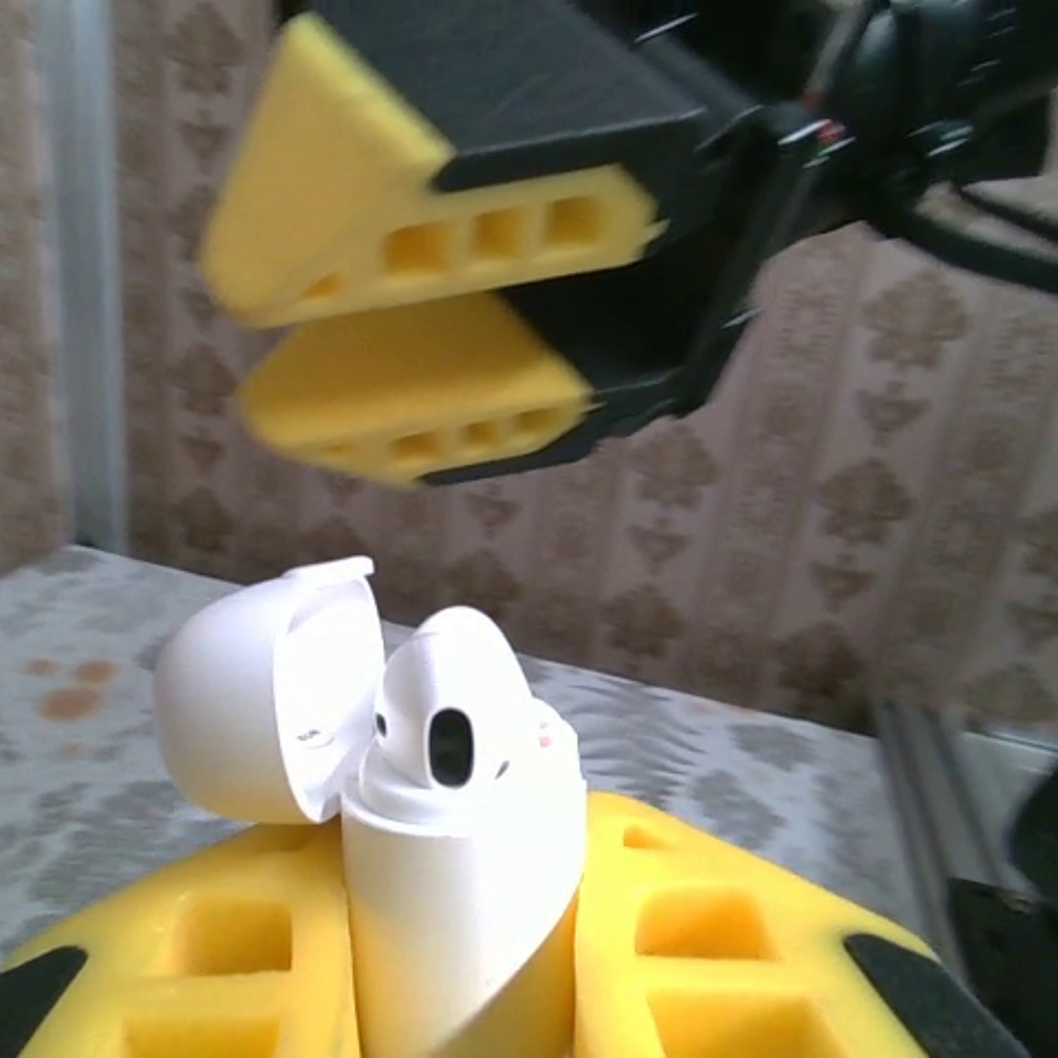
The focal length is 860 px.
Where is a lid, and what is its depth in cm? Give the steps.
Pixel: (265, 682)
Endpoints: (268, 583), (268, 821)
Size in the image = 821 - 583 = 238 px
Real size: about 2.0 cm
Depth = focal length * real size / size in the image = 860 * 2.0 / 238 = 7.2 cm
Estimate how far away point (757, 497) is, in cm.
66.0
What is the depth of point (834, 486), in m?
0.641
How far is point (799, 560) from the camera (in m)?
0.666
